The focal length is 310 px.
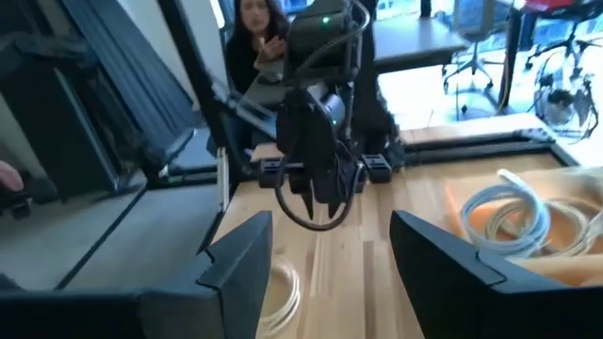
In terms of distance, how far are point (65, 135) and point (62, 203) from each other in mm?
721

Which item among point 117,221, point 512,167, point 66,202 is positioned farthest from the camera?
point 66,202

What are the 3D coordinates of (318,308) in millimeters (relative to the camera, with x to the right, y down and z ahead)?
(17, 217, 476)

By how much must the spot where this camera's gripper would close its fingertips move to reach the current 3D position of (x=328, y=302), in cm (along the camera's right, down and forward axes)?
(2.2, 19.2, 37.2)

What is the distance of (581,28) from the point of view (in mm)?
2887

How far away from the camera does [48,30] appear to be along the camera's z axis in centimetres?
229.4

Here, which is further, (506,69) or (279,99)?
(506,69)

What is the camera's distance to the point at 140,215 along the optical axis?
95.12 inches

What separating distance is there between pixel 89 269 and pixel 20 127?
62.33 inches

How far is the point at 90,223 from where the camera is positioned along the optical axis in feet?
8.109

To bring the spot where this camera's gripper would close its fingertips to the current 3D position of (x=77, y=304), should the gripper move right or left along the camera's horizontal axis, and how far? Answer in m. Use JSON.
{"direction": "left", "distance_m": 0.037}

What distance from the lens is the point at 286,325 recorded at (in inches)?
18.24

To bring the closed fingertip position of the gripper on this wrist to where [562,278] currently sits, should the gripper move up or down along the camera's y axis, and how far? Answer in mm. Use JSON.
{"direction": "down", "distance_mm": 127}

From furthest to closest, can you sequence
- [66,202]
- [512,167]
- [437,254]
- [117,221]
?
[66,202]
[117,221]
[512,167]
[437,254]

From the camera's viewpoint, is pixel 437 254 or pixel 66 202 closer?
pixel 437 254

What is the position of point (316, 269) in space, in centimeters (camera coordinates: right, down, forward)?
(1.5, 17.6, 53.8)

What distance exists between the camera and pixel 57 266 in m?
2.109

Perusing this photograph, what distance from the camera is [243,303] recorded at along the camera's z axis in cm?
7.3

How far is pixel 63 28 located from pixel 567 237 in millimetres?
3197

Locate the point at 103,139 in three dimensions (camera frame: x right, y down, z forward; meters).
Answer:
(-1.867, -0.275, 2.751)

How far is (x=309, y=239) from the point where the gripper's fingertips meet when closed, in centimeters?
50.5

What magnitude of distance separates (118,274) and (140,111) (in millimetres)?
1620

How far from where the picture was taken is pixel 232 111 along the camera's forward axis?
0.703 metres

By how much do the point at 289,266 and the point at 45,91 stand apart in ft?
9.504

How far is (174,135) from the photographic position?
3372 millimetres

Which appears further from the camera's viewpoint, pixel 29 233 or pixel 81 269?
pixel 29 233

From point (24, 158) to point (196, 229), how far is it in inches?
87.71
